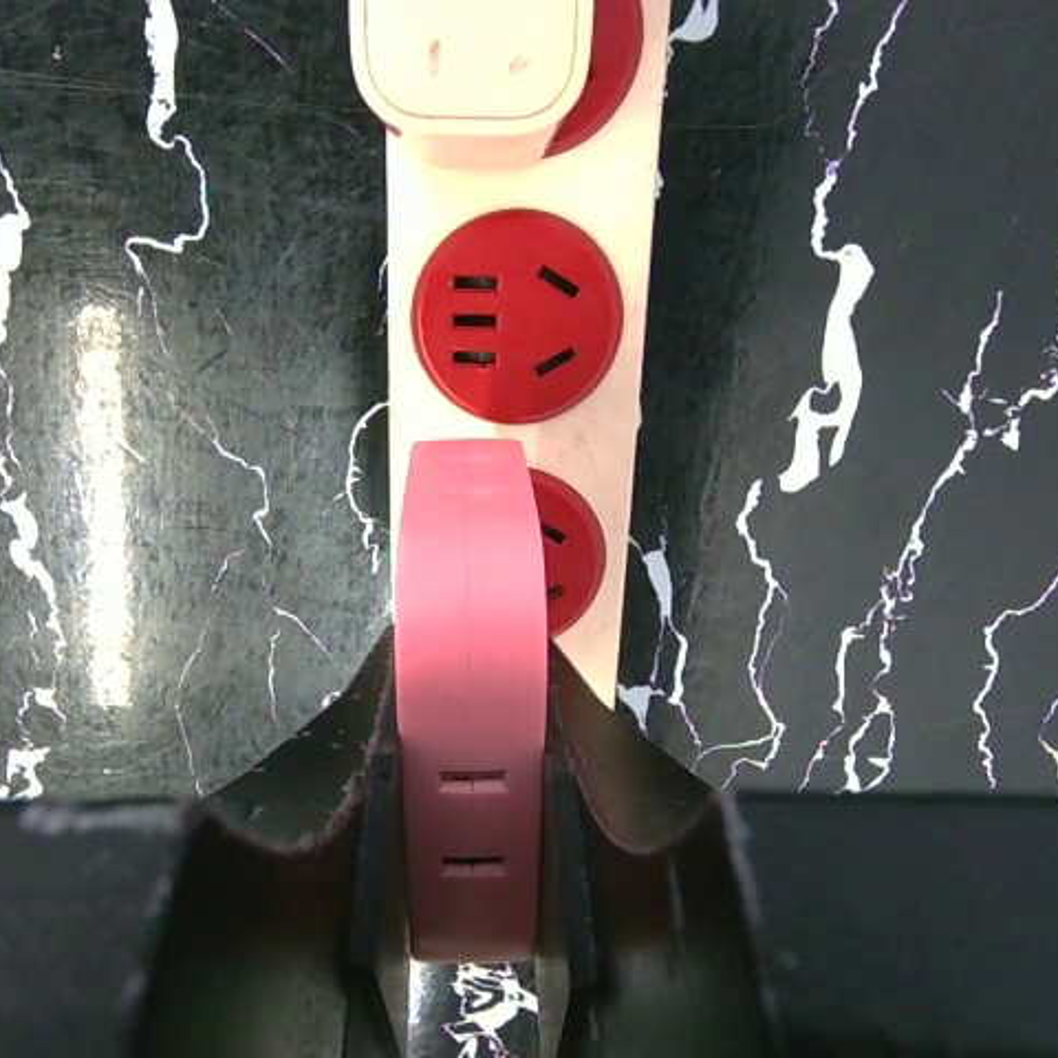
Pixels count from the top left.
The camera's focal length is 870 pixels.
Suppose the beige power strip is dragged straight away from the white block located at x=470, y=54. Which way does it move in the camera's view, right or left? right
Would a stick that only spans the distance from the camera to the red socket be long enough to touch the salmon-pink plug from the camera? yes
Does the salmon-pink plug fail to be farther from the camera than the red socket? yes
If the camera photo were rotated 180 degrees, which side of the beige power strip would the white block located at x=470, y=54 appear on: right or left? right
